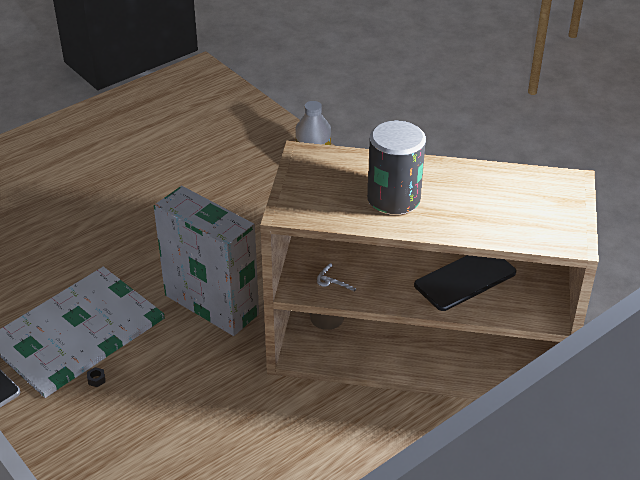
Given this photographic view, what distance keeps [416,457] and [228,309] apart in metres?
0.78

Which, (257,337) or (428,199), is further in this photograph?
(257,337)

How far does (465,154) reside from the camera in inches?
122.24

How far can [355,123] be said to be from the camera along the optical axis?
3.22m

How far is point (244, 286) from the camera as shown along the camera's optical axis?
1.69 m

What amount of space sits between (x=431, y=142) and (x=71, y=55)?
3.801 feet

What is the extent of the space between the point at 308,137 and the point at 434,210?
1.633 feet

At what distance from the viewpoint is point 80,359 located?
1.67m

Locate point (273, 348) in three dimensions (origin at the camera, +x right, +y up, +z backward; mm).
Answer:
(-69, -162, -1624)

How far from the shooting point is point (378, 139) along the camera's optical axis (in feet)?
4.68

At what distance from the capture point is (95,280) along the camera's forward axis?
1.80m

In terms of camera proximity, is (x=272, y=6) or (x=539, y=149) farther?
(x=272, y=6)

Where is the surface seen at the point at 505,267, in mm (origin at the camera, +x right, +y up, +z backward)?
(273, -41, -1603)

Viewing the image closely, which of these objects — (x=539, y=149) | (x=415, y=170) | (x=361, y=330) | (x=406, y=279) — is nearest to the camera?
(x=415, y=170)

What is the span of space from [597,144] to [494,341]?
62.92 inches

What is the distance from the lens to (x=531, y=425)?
3.477ft

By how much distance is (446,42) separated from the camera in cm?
356.0
